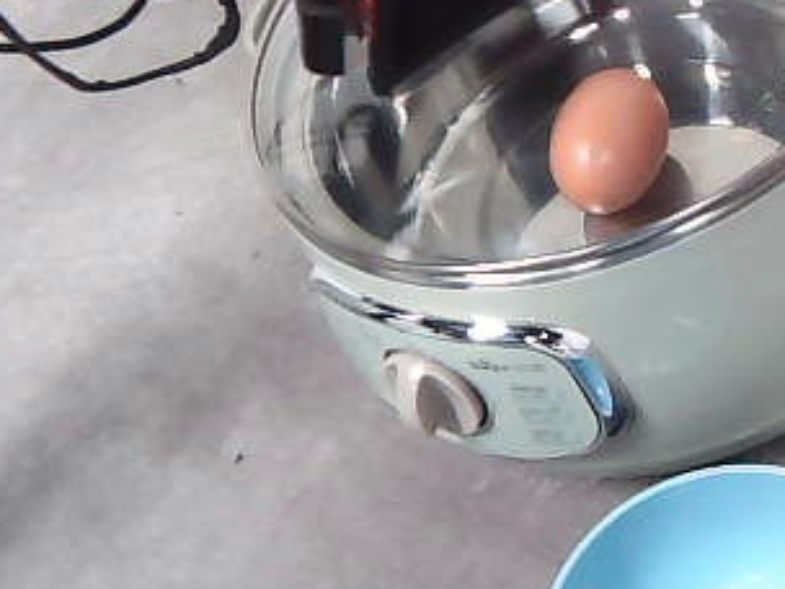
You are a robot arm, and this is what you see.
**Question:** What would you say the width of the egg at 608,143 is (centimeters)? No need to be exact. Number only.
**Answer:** 4

